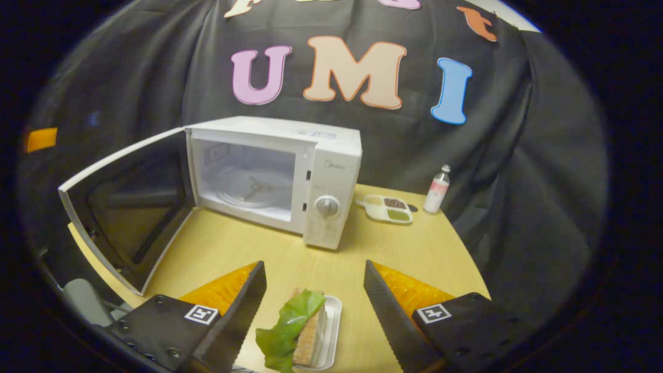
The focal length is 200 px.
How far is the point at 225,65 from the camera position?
0.57 meters

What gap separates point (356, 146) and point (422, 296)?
321 mm

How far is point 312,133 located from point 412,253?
0.41 metres

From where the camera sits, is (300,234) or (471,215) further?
(471,215)

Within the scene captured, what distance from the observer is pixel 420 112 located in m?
0.62

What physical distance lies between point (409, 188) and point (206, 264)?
756 millimetres

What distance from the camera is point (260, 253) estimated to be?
0.38 meters

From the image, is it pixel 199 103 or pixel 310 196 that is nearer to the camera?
pixel 310 196

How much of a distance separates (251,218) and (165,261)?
0.25 metres

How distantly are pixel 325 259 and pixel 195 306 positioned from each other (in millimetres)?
367

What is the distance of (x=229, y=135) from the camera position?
34.4cm

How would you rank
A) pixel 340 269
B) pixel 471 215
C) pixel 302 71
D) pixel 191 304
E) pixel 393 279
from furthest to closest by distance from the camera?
pixel 471 215 → pixel 302 71 → pixel 340 269 → pixel 393 279 → pixel 191 304

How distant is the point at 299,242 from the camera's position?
44.1cm

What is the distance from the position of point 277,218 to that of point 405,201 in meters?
0.49

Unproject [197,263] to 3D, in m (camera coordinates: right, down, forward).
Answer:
(-0.275, 0.184, 0.307)

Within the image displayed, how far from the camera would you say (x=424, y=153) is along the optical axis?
69.3cm

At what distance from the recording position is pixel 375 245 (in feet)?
1.55

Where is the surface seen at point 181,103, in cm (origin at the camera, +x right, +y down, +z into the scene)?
(-68.8, -43.9, 63.2)

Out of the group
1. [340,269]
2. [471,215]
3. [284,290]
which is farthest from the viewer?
[471,215]

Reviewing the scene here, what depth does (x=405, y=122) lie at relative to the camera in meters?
0.65

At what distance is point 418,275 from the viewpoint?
382mm

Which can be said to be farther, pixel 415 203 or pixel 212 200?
pixel 415 203

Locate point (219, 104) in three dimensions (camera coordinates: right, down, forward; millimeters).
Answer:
(-470, -397, 663)
